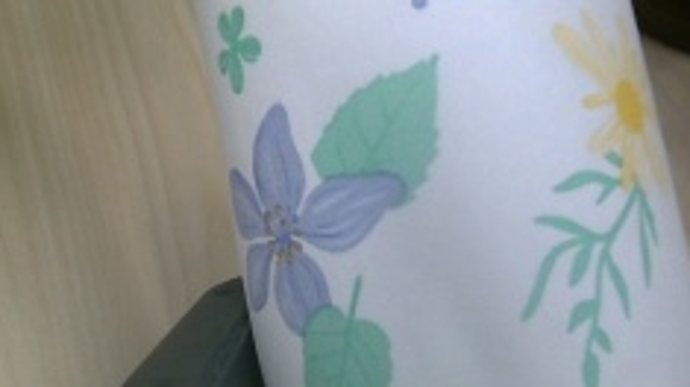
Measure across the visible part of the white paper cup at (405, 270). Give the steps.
Actual span ~ 4.3 cm
Endpoints: (250, 295), (680, 227)
Span in pixels = sqrt((680 - 250)**2 + (295 - 227)**2) = 435 px
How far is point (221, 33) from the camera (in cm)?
6.1
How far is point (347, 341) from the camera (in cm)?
5.7
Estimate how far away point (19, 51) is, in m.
0.201
